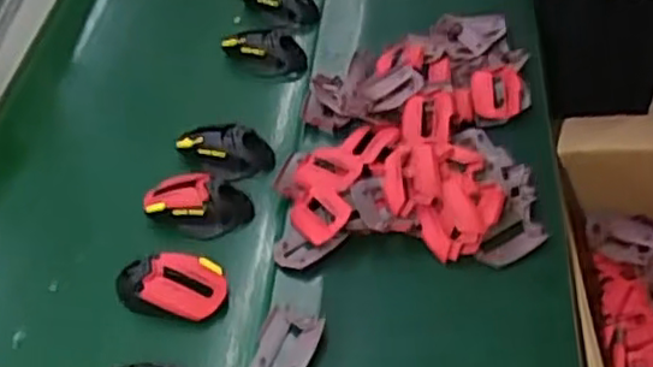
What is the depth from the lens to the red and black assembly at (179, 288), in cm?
79.3
